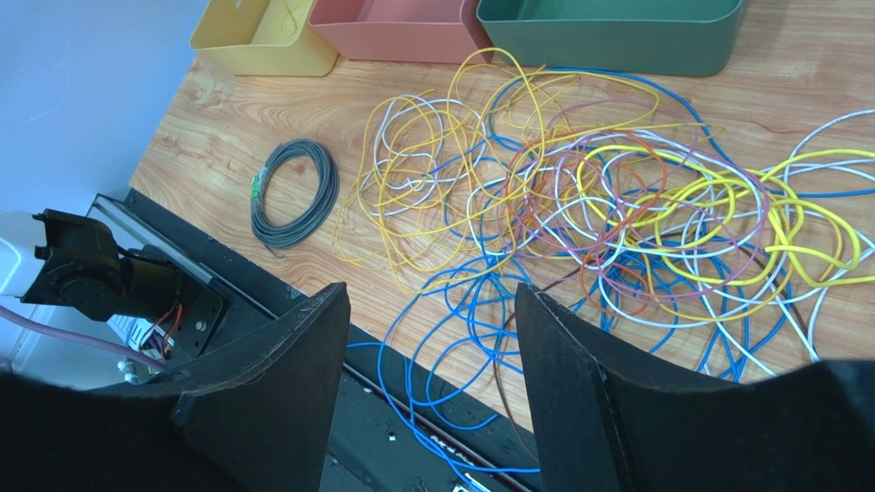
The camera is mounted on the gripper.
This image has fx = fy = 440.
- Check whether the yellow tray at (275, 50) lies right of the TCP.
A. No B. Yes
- A.
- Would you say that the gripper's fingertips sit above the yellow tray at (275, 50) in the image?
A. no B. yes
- A.
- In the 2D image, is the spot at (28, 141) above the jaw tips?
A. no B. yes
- B.
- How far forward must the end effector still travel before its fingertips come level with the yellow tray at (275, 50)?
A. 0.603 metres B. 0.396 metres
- B.
